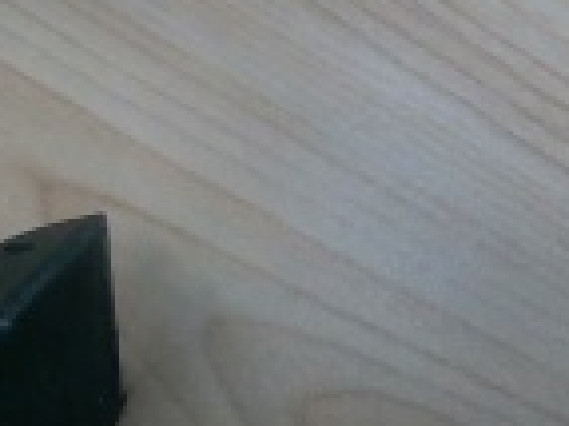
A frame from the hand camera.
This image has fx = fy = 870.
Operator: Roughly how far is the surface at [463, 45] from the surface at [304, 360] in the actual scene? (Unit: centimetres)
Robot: 5
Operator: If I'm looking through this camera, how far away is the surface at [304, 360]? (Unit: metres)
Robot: 0.10
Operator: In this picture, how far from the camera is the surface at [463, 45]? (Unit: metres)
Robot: 0.12
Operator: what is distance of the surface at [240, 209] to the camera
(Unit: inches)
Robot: 5
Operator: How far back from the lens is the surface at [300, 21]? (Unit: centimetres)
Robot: 13
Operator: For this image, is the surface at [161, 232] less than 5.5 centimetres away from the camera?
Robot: No.
